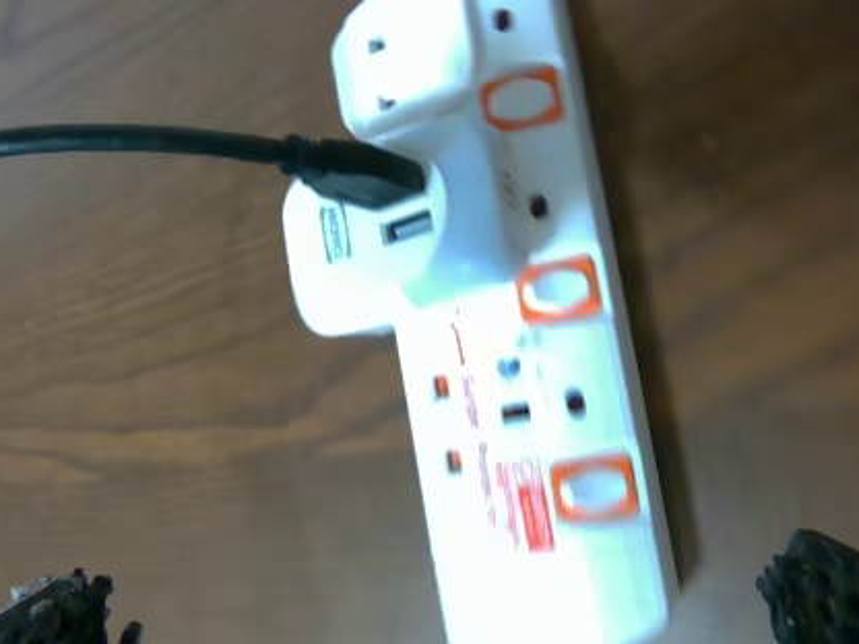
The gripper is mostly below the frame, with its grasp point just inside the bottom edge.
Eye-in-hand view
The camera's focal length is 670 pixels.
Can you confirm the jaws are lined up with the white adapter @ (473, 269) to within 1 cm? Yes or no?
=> no
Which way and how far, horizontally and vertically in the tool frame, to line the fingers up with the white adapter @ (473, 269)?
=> right: 1.4 cm and up: 2.6 cm
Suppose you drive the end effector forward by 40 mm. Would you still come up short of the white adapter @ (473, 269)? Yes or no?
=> yes
